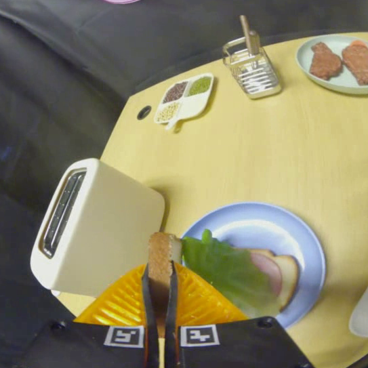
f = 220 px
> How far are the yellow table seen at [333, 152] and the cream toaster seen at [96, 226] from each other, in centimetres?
33.5 centimetres.
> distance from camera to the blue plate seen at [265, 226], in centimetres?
25.4 centimetres.
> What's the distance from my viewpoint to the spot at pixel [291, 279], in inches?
7.7 inches.
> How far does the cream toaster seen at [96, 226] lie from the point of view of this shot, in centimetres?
26.5 centimetres.
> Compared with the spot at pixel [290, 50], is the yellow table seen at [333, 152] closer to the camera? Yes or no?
Yes.
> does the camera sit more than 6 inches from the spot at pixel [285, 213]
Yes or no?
Yes.
